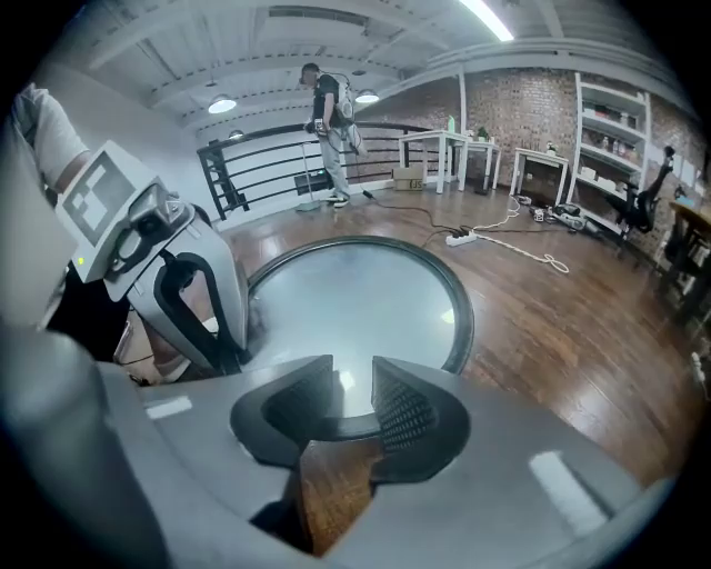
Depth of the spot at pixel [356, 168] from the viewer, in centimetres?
202.6 centimetres

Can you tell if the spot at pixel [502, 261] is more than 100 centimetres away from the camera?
nope

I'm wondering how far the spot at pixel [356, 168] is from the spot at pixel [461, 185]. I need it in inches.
58.8 inches

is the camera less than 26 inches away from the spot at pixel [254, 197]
nope

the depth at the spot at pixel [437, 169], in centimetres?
271.5 centimetres

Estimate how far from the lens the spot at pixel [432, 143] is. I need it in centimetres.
182.9 centimetres

